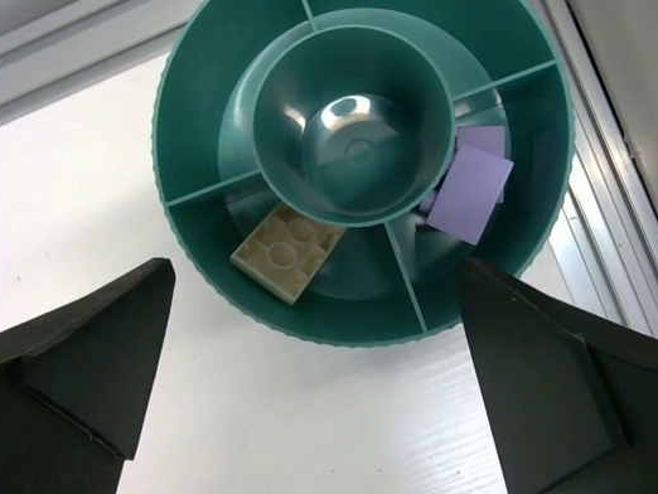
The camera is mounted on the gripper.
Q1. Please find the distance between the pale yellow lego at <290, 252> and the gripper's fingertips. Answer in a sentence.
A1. Distance from the claw tips to the pale yellow lego at <290, 252> is estimated at 5.9 cm.

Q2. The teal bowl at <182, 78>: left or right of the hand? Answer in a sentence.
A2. Relative to my fingers, the teal bowl at <182, 78> is on my left.

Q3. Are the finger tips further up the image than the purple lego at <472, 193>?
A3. Nope.

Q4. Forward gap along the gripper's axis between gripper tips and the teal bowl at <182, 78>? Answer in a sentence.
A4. The fingertips would draw level with the teal bowl at <182, 78> after a forward move of 7.7 cm.

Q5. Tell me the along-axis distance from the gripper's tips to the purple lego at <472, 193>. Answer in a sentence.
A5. Counting only the direction the gripper points, the purple lego at <472, 193> is ahead of the jaw tips by 4.0 cm.

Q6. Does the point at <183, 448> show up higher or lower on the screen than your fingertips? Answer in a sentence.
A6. In the picture, the point at <183, 448> appears lower than the fingertips.

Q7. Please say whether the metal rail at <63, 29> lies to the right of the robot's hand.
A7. Nope

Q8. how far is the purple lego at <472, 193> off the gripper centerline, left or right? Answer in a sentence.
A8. The lateral move that lines the hand up with the purple lego at <472, 193> is 5.9 cm to the right.

